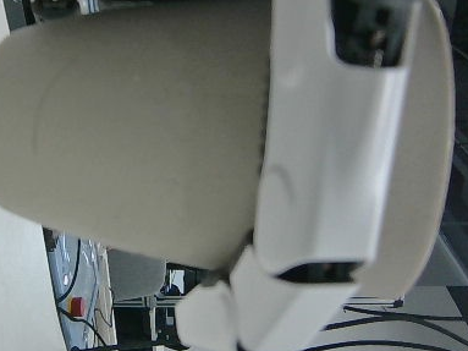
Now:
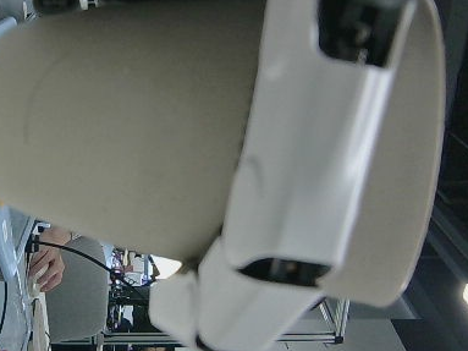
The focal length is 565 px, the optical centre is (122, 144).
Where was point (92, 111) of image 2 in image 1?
moved
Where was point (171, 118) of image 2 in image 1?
moved
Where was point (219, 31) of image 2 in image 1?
moved
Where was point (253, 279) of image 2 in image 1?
on the gripper
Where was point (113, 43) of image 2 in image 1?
moved
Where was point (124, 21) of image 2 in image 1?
moved
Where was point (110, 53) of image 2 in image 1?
moved
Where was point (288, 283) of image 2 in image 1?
on the gripper
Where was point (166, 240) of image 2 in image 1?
on the gripper
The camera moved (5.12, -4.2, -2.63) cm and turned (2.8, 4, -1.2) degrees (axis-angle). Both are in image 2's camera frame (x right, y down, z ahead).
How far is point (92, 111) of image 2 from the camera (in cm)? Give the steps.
Same point in image 1: it moved, so can't triangulate
Estimated depth ≈ 11.2 cm
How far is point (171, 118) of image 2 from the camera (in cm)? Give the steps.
Same point in image 1: it moved, so can't triangulate
Estimated depth ≈ 10.4 cm
